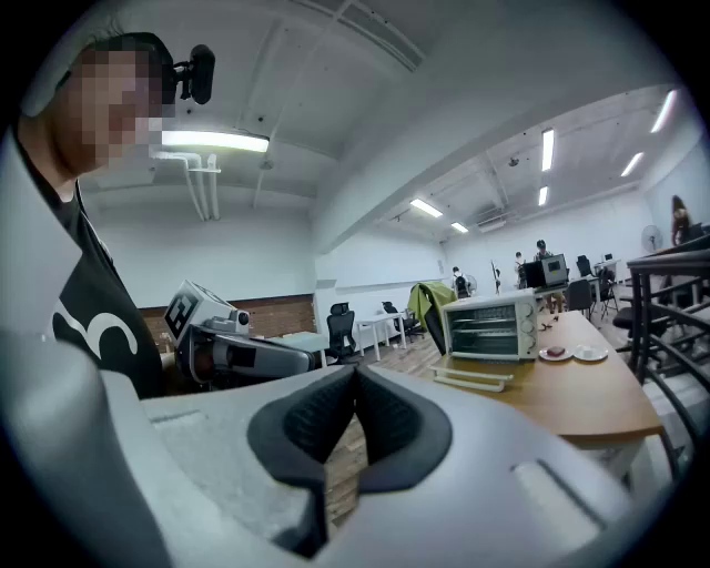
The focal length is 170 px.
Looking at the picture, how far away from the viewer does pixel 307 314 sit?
3063 mm

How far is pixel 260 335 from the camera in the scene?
2539mm

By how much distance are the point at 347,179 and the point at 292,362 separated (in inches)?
103.63

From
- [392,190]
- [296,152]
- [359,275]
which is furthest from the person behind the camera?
[359,275]

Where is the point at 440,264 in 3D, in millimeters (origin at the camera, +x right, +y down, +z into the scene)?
(3009, -708, 5565)

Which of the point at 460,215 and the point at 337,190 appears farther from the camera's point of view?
the point at 460,215

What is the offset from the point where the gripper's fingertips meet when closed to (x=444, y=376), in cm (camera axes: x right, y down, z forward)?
(36.8, 32.5, 48.5)

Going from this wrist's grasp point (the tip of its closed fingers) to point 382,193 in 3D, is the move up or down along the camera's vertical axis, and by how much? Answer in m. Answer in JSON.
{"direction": "up", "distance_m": 1.086}

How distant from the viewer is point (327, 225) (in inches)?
108.10

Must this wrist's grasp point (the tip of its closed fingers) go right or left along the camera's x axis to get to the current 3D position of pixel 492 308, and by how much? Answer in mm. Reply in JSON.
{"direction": "right", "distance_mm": 613}

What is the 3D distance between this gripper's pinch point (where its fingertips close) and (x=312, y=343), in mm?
2367

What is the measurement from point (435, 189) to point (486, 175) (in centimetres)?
126.6

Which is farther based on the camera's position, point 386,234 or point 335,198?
point 386,234

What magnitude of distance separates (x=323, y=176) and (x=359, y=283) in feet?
7.339

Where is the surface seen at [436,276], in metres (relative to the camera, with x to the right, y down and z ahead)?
(2.703, -0.259, 5.327)

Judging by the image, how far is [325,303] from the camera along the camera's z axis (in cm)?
314.7

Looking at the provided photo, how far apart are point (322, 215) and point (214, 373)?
3.088 m

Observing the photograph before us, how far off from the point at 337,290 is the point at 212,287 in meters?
2.250

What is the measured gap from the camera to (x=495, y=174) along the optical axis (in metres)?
2.754

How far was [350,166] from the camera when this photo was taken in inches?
84.17

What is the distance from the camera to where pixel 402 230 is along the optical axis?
4.719 metres

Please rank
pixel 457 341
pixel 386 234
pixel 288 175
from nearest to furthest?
pixel 457 341
pixel 288 175
pixel 386 234

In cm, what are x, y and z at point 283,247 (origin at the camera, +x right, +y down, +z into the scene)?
(-132.9, -66.9, 288.8)

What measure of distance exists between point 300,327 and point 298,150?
9.546 feet

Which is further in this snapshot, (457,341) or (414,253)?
(414,253)

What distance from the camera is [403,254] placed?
179.44 inches

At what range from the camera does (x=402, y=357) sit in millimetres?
2997
